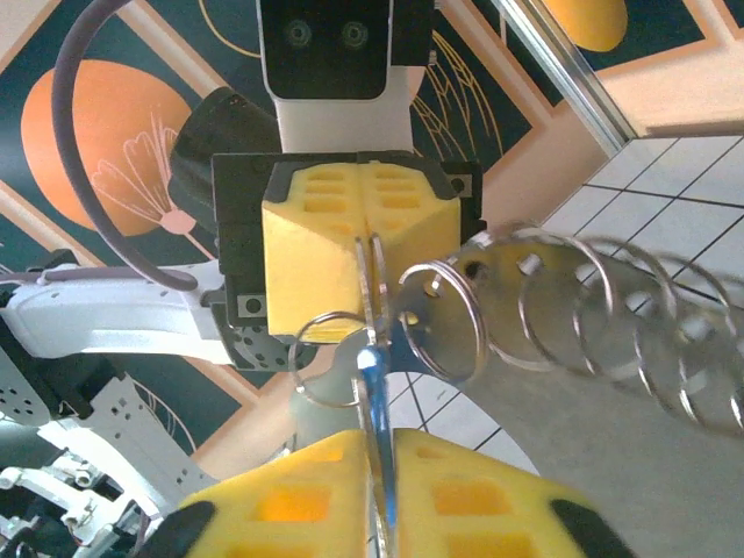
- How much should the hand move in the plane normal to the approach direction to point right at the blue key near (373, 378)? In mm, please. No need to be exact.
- left 2 millimeters / up 24 millimeters
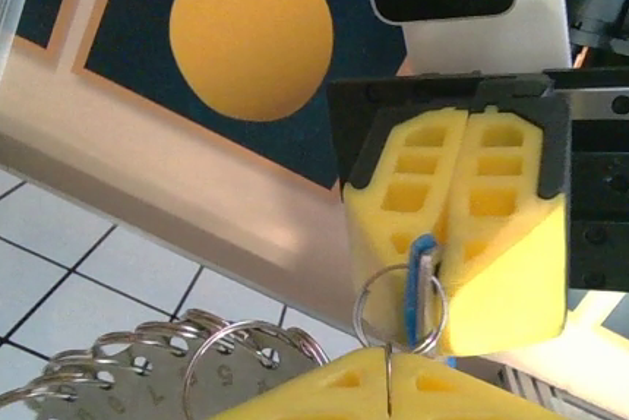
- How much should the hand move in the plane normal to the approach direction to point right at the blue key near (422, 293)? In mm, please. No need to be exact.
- right 7 millimeters / up 3 millimeters
